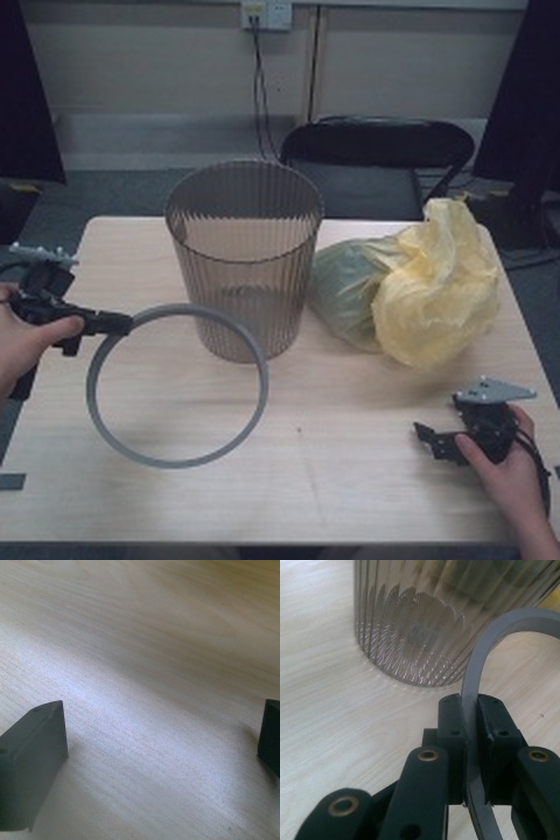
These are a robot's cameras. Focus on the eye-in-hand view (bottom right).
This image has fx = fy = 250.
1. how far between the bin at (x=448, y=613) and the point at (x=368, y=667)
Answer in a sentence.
The actual distance between the bin at (x=448, y=613) and the point at (x=368, y=667) is close to 137 millimeters.
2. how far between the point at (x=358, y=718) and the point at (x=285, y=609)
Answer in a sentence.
The actual distance between the point at (x=358, y=718) and the point at (x=285, y=609) is close to 154 millimeters.
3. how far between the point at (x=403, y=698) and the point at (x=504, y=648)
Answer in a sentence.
The actual distance between the point at (x=403, y=698) and the point at (x=504, y=648) is close to 191 millimeters.
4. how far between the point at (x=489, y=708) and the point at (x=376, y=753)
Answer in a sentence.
The actual distance between the point at (x=489, y=708) and the point at (x=376, y=753) is close to 190 millimeters.
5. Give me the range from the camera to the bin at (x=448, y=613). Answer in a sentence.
Seen from the camera, the bin at (x=448, y=613) lies at a depth of 195 millimeters.
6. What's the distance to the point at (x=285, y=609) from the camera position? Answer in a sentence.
The point at (x=285, y=609) lies at roughly 302 millimeters from the camera.
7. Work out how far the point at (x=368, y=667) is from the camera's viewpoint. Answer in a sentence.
The point at (x=368, y=667) lies at roughly 300 millimeters from the camera.
